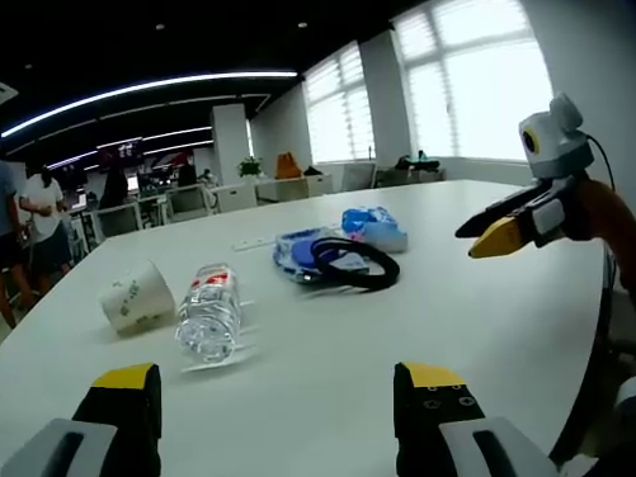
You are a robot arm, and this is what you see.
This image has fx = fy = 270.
Question: How far is the surface at column 279, row 284 from where the picture was taken?
A) 29 inches
B) 15 inches
Answer: B

Question: Which one is closer to the lens, the surface at column 427, row 137 or the surface at column 227, row 395, in this image?
A) the surface at column 427, row 137
B) the surface at column 227, row 395
Answer: B

Question: 300 inches — is the surface at column 239, row 93 closer than that to the camera?
A) No
B) Yes
Answer: B

Question: how much further back is the surface at column 146, row 275 compared to the surface at column 386, row 359
A) 5 inches
B) 2 inches
C) 10 inches
Answer: B

Question: Camera distance of the surface at column 291, row 248?
A) 5 inches
B) 12 inches
C) 19 inches
D) 8 inches
Answer: C

